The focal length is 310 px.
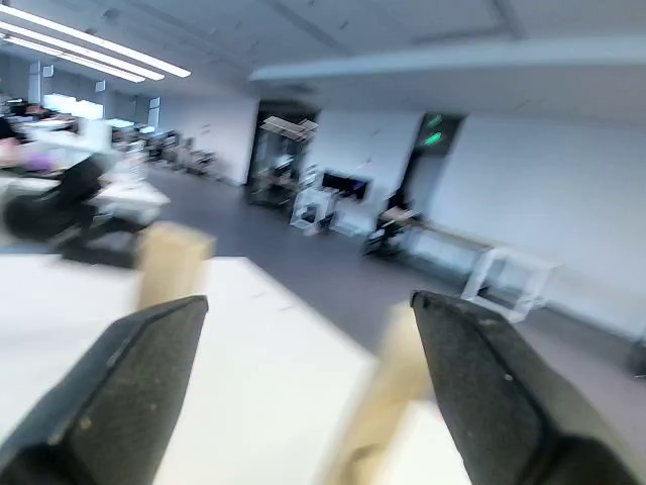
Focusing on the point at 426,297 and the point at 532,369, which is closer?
the point at 532,369

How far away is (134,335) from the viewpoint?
6.5 centimetres

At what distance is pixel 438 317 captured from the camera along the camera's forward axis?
0.08 m

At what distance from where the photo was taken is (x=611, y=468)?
44mm

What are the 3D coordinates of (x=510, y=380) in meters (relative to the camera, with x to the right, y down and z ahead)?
(0.036, 0.021, 0.058)

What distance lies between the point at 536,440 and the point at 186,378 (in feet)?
0.27

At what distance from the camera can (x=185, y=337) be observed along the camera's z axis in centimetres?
8.6

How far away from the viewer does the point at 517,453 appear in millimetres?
56

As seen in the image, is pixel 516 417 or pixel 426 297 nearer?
pixel 516 417

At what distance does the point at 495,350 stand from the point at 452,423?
0.03 metres

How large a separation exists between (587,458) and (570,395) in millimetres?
10

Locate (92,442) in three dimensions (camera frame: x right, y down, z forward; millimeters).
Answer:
(-38, 30, 51)

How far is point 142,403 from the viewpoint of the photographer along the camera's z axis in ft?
0.21

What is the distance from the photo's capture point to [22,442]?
0.04m

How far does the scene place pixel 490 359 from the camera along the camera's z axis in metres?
0.06

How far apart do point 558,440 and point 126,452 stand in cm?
7.7
